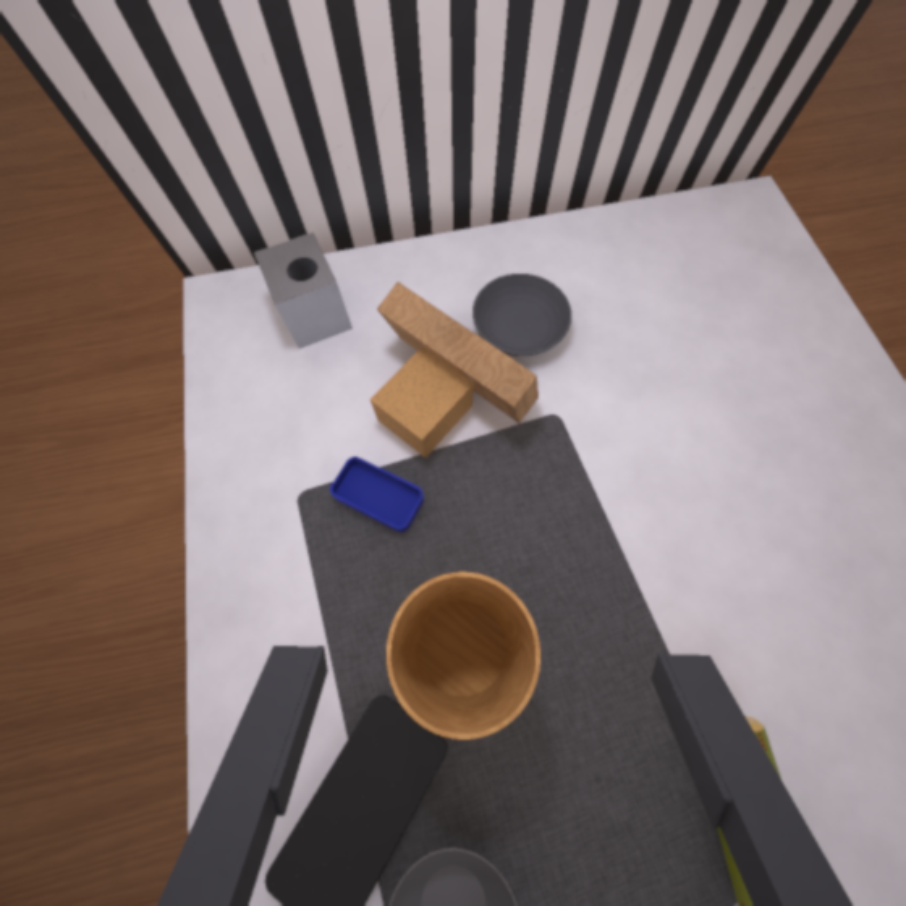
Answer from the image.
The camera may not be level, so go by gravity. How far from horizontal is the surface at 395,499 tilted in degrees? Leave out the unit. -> 0
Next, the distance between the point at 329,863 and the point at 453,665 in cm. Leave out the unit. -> 16.7
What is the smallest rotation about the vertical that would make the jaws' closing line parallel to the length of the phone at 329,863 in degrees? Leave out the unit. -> 59
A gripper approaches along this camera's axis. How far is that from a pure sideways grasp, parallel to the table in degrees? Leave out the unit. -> 68
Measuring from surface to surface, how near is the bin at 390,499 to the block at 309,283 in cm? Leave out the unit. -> 15.8
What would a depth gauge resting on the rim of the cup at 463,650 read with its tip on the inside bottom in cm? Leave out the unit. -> 12.9
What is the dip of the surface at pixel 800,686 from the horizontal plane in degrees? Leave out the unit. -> 0
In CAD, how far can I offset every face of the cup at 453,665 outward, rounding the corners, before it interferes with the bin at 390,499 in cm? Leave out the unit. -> 7.4
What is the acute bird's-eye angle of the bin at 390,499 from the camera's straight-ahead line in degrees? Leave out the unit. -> 61
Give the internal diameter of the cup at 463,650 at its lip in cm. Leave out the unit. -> 9.2
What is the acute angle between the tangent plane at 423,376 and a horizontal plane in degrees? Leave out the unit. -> 0
